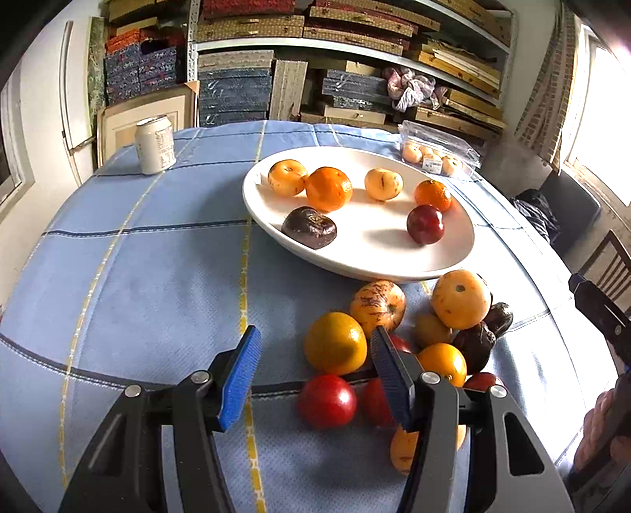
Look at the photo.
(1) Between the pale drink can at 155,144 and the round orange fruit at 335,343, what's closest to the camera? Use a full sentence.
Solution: Out of the pale drink can at 155,144 and the round orange fruit at 335,343, closest to the camera is the round orange fruit.
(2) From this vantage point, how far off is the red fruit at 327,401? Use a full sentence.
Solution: Seen from the camera, the red fruit at 327,401 lies at a depth of 11.0 centimeters.
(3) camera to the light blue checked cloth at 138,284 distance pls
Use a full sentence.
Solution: From the lens, the light blue checked cloth at 138,284 is about 16.9 centimeters away.
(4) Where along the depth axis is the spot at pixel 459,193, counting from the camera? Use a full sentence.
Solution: The photo places the spot at pixel 459,193 at a depth of 37.3 centimeters.
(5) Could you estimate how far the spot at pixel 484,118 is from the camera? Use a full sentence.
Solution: The camera sees the spot at pixel 484,118 at a depth of 102.5 centimeters.
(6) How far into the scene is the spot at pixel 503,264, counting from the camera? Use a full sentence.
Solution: In camera coordinates, the spot at pixel 503,264 has a depth of 25.0 centimeters.
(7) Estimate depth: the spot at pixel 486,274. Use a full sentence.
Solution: Measured from the camera, the spot at pixel 486,274 is 23.2 centimeters away.
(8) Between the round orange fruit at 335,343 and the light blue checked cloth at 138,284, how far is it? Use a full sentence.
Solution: The light blue checked cloth at 138,284 and the round orange fruit at 335,343 sit about 17.2 centimeters from each other.
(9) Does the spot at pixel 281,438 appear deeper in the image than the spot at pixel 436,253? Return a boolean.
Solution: false
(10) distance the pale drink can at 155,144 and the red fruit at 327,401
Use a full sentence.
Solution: In the real scene, the pale drink can at 155,144 and the red fruit at 327,401 are separated by 38.8 centimeters, point to point.
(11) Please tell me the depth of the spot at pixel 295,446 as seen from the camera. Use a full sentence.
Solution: The distance between the lens and the spot at pixel 295,446 is 11.2 centimeters.
